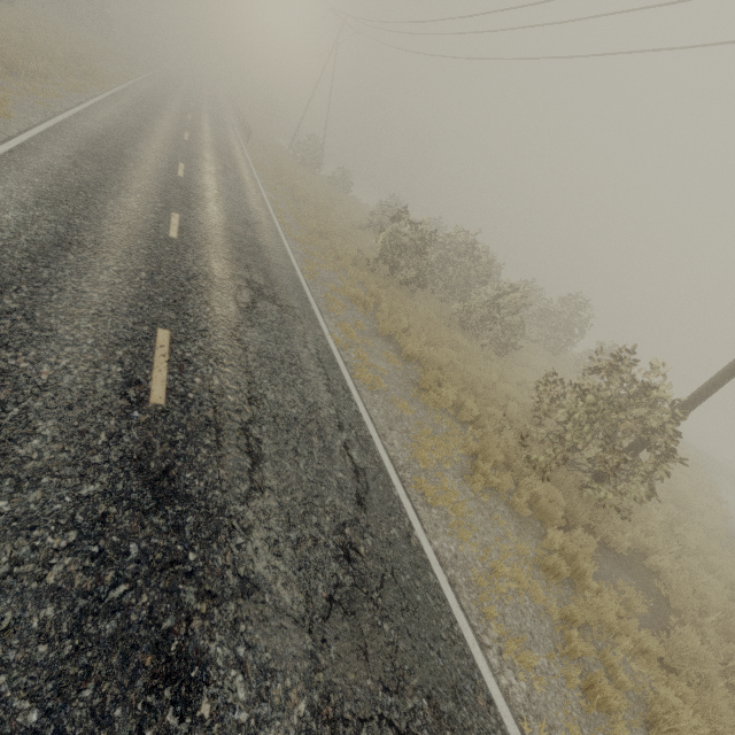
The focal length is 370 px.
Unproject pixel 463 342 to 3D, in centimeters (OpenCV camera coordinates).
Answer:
(369, -95, 1415)

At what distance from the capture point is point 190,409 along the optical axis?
5043 millimetres

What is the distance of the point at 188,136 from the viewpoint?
1925 cm

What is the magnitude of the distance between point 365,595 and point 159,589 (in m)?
2.17

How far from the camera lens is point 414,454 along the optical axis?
7117 millimetres

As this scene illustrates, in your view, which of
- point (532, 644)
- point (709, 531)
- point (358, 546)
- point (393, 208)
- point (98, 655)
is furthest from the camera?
point (393, 208)

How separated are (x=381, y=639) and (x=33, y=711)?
287cm

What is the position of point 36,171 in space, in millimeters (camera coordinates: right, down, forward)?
(-7522, -4446, 8344)

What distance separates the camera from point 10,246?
5.93 m

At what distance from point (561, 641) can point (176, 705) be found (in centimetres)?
527

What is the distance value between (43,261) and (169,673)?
6391mm

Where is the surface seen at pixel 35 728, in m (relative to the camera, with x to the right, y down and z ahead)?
(-2.15, 2.33, 2.37)

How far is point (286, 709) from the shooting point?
3.07 metres

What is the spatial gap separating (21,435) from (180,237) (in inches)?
269

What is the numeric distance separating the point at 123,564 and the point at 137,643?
2.19 ft

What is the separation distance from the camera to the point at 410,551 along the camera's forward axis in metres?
5.12

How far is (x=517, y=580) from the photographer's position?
232 inches

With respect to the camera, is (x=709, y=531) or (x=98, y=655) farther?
(x=709, y=531)

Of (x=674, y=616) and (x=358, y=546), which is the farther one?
(x=674, y=616)

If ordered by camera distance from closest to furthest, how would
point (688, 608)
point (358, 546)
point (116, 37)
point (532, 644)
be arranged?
point (358, 546)
point (532, 644)
point (688, 608)
point (116, 37)

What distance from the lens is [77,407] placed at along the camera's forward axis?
4266mm

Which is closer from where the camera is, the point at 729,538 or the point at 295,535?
the point at 295,535

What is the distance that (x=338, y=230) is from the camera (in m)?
20.2
